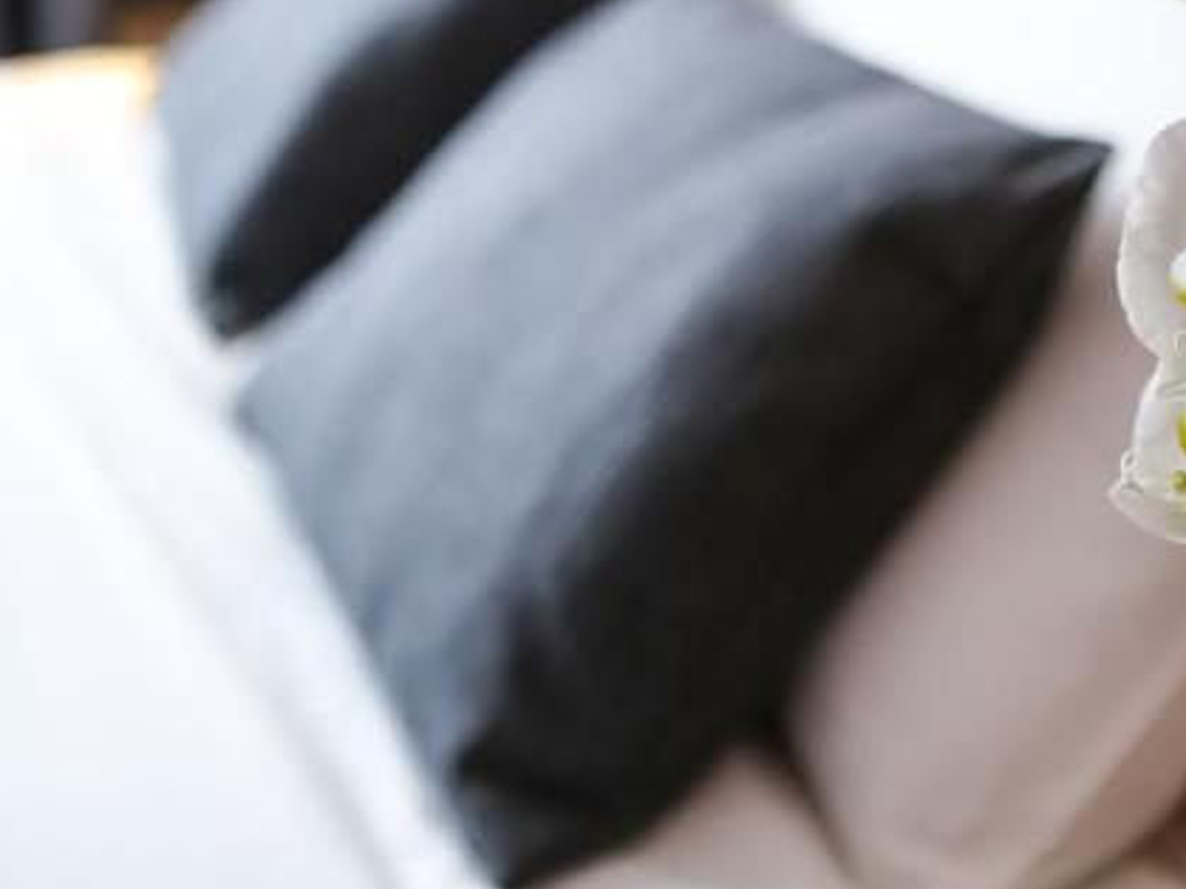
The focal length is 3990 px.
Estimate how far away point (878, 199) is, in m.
1.533
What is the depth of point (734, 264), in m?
1.545
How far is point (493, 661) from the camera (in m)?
1.512
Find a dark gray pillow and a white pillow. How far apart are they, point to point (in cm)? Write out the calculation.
Dark gray pillow: at (652, 397), depth ≈ 152.7 cm
White pillow: at (1020, 536), depth ≈ 151.2 cm
Difference across the image ≈ 15.1 cm
Depth difference = 152.7 - 151.2 = 1.5 cm
Straight-line distance = √(difference across the image² + depth difference²) = √(15.1² + 1.5²) = 15.2 cm
